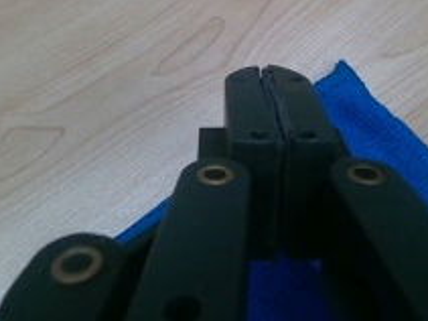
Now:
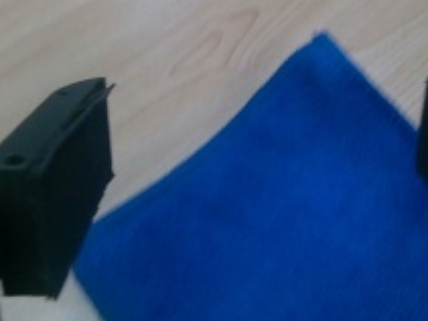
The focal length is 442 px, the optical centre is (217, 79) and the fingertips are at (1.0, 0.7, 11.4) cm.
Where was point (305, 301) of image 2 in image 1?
out of view
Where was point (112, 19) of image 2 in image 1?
out of view
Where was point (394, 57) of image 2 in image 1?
out of view
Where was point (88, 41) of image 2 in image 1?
[55, 20]
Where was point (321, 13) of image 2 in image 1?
[354, 0]
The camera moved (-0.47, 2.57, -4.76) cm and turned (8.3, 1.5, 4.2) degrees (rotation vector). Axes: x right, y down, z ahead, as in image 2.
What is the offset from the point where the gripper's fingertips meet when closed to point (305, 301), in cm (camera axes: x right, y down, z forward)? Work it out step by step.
Match in image 1: out of view, so can't triangulate
Estimated depth ≈ 16.1 cm
Right of the camera = (x - centre x) * depth / focal length = (305 - 217) * 16.1 / 442 = 3.2 cm
Down from the camera = (y - centre y) * depth / focal length = (301 - 79) * 16.1 / 442 = 8.1 cm
Offset = (right, down, depth) - fingertips = (3.2, 8.1, 16.1) - (1.0, 0.7, 11.4) = (2.2, 7.4, 4.7) cm
Would the fingertips close on that exact spot? no
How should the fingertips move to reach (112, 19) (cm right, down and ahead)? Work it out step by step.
Match in image 1: out of view, so can't triangulate
Estimated depth ≈ 22.8 cm
Right of the camera = (x - centre x) * depth / focal length = (112 - 217) * 22.8 / 442 = -5.4 cm
Down from the camera = (y - centre y) * depth / focal length = (19 - 79) * 22.8 / 442 = -3.1 cm
Offset = (right, down, depth) - fingertips = (-5.4, -3.1, 22.8) - (1.0, 0.7, 11.4) = (-6.4, -3.8, 11.4) cm
Would the fingertips close on that exact spot? no
